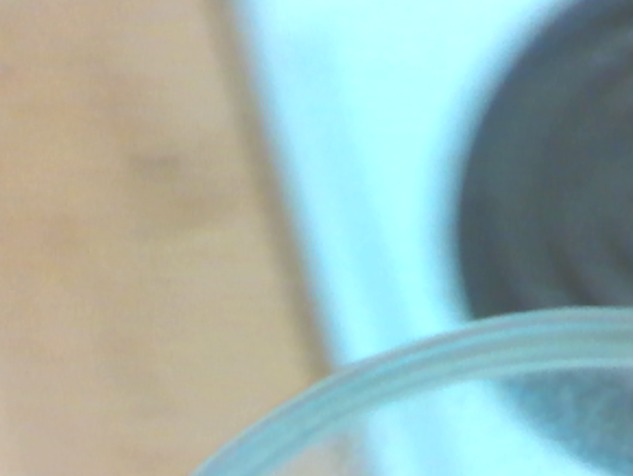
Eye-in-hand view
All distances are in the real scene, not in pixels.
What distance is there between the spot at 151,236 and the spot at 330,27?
9.0 cm

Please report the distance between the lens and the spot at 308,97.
43.2 cm

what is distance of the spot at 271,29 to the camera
43.8 cm

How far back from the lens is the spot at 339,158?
42.6 cm

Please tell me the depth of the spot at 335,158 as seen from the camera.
42.6 cm

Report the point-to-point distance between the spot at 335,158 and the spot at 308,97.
2.3 cm

